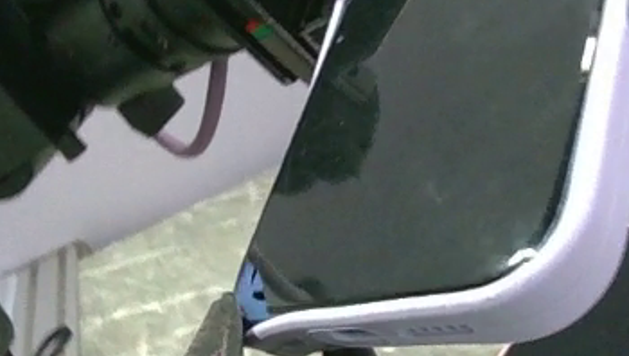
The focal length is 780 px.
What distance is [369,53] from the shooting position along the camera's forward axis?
0.15m

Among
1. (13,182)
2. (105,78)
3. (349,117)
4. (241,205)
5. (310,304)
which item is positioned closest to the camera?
(310,304)

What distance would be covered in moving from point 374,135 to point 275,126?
2.096ft

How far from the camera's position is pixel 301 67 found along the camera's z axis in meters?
0.22

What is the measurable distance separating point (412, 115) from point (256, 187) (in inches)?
24.42

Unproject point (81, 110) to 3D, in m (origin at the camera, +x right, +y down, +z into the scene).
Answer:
(-0.092, -0.026, 0.313)

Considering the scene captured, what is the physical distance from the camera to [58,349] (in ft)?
1.96

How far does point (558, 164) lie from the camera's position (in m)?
0.10

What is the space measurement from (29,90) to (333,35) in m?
0.17

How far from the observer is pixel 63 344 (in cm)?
60.0

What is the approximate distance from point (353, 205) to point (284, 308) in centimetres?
2.0

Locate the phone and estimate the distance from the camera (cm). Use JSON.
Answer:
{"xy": [453, 74], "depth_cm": 12.6}

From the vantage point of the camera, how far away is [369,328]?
0.362 ft

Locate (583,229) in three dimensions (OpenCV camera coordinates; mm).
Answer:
(31, 6, 89)

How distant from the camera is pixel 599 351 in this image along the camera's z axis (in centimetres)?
41.0

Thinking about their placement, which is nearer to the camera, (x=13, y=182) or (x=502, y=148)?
(x=502, y=148)

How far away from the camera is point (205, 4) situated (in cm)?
21.6

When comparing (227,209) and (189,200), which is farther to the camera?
(189,200)
